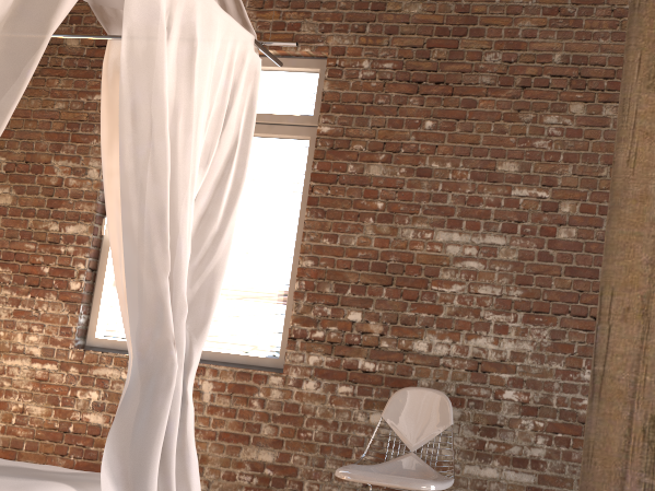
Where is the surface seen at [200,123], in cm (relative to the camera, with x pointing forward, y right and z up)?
(324, -41, 40)

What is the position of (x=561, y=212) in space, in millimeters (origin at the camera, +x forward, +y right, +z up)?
(4901, 1209, 172)

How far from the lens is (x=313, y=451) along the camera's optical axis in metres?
5.16

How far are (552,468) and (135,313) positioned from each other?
245cm

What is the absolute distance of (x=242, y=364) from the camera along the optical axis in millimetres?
5491

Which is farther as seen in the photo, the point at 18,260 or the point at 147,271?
the point at 18,260

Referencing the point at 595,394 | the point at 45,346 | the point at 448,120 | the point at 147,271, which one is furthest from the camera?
the point at 45,346

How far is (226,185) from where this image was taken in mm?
3463

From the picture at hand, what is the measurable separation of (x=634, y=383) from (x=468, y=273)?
2.87 metres

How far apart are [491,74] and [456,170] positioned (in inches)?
21.7

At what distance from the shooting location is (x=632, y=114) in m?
2.26

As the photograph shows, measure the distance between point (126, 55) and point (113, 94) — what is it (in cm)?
89

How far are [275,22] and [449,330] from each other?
207cm

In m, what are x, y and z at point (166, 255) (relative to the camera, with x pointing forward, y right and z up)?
(3.14, -0.50, -0.03)

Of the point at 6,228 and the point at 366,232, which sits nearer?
the point at 366,232

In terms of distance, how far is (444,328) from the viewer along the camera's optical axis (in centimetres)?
502

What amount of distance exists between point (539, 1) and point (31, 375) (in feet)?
11.7

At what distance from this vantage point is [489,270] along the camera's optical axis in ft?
16.4

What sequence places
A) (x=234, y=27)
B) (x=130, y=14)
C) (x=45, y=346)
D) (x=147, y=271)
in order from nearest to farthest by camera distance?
(x=130, y=14) < (x=147, y=271) < (x=234, y=27) < (x=45, y=346)

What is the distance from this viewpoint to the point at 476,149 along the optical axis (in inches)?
201

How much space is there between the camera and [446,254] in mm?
5082

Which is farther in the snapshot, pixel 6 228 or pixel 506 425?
pixel 6 228

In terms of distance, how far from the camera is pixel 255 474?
17.2 ft
